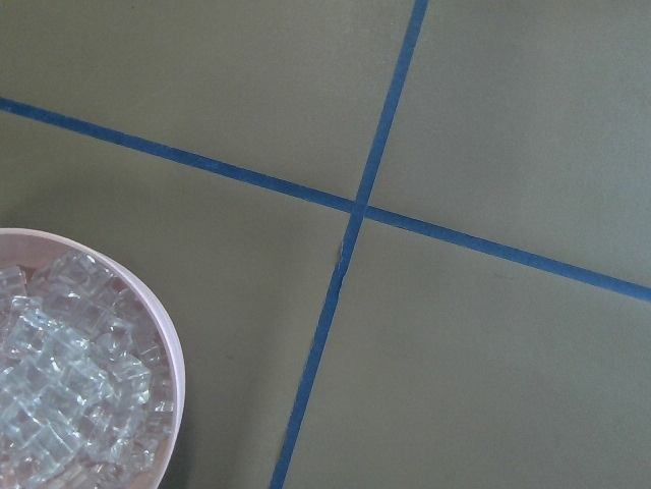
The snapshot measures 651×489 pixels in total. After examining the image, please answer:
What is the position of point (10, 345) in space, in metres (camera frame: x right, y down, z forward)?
(-0.211, 0.069, 0.313)

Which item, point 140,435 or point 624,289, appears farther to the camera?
point 624,289

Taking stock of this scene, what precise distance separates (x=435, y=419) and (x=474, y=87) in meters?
0.262

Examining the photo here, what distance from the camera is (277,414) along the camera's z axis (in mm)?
367

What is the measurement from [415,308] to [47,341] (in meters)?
0.261

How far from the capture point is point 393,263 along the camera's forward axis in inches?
14.50

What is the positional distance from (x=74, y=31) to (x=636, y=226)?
0.471 m

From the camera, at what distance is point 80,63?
0.375 m

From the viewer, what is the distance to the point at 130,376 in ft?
1.015

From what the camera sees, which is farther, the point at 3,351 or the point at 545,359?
the point at 545,359

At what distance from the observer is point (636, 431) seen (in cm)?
36.3

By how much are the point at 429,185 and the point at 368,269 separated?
81 mm

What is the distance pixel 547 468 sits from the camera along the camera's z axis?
363 millimetres

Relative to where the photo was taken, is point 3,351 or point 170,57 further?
point 170,57

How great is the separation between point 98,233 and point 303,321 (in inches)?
6.94

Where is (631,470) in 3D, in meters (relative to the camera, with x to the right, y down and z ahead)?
(0.236, 0.176, 0.363)

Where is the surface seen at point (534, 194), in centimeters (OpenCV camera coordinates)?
(16.3, -3.8, 36.8)

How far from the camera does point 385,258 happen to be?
368mm

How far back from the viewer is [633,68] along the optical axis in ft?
1.214

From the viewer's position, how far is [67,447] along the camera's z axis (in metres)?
0.308

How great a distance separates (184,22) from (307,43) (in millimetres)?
100
